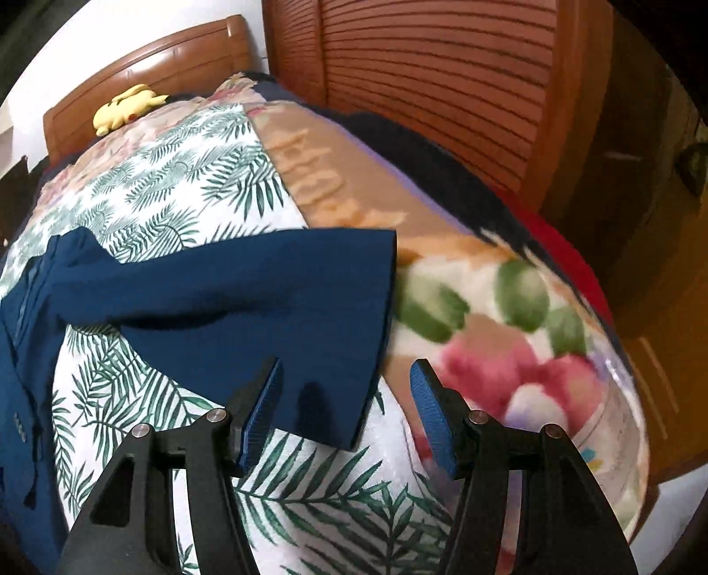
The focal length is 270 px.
<question>distance the surface at (457, 236) and the surface at (302, 273)
Give it in inches. Use a full sentence.</question>
<answer>The surface at (457, 236) and the surface at (302, 273) are 5.1 inches apart.</answer>
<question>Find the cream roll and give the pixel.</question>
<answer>There isn't a cream roll in this view.</answer>
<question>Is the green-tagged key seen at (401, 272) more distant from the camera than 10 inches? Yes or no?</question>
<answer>I'd need a view that shows the green-tagged key, and this one doesn't.</answer>
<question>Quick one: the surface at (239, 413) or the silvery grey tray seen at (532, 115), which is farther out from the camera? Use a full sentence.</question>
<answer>There isn't a silvery grey tray in this view.</answer>
<question>Give a pixel on a floral blanket, and its distance along the optical axis in inches.</question>
<answer>(487, 310), 6.6 inches</answer>
<question>The surface at (514, 386) further away than the surface at (344, 101)? Yes or no?</question>
<answer>no</answer>
